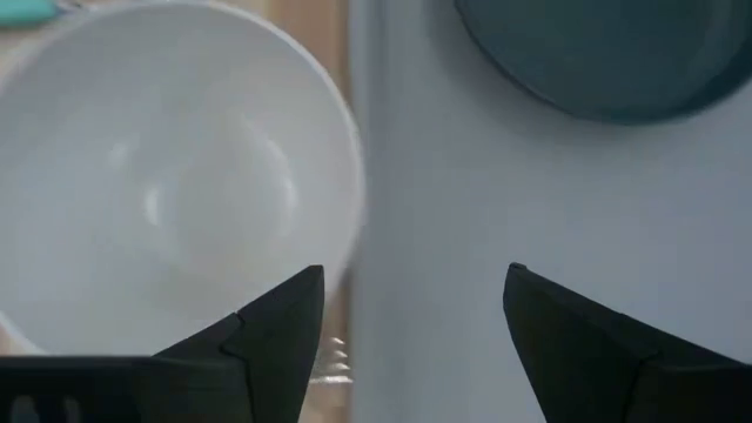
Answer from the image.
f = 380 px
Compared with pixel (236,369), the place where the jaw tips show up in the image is higher.
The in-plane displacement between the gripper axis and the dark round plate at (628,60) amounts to 138 mm right and 62 mm up.
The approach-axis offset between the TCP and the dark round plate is 147 mm.
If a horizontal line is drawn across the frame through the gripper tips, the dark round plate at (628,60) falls above it.
